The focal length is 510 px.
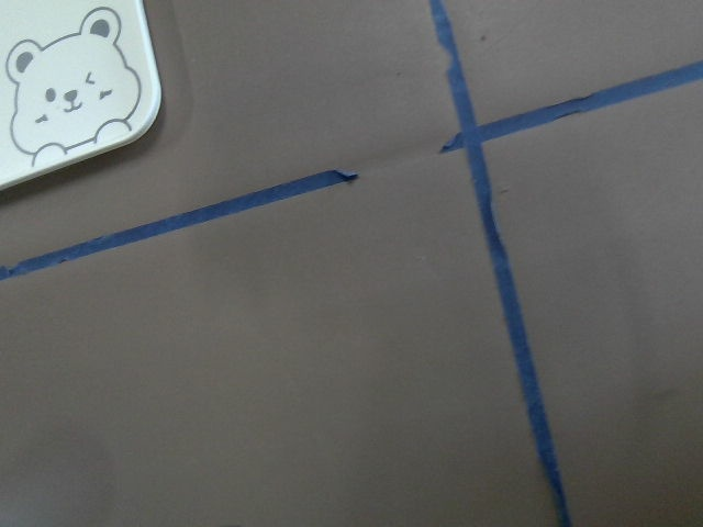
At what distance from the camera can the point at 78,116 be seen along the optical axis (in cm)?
37.2

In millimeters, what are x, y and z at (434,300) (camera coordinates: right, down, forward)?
(50, 24, 312)

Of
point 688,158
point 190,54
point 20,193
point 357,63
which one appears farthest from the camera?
point 20,193

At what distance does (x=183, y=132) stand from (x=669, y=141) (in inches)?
12.03

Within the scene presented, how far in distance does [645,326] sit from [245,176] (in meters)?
0.261

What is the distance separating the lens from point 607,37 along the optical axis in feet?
0.975

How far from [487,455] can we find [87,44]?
396 mm

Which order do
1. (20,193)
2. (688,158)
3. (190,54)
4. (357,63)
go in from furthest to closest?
(20,193) → (190,54) → (357,63) → (688,158)

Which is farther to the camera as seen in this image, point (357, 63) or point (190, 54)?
point (190, 54)

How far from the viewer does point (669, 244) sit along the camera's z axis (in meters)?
0.285

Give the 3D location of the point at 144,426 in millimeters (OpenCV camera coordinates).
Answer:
(-144, 114, 351)

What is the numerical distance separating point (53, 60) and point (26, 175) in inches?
3.51

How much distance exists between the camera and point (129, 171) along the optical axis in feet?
1.188

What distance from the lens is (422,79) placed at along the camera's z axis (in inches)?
12.58

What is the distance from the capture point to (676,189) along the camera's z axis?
28.6cm

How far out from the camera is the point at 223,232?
344mm

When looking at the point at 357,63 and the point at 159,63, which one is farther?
the point at 159,63

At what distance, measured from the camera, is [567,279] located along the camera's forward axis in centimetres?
29.6

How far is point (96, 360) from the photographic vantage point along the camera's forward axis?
1.186 ft

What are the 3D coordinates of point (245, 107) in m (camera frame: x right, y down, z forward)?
(-0.073, -0.105, 0.345)

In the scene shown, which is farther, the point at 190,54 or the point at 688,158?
the point at 190,54

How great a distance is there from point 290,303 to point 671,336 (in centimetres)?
22.4

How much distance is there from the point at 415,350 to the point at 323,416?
0.240ft
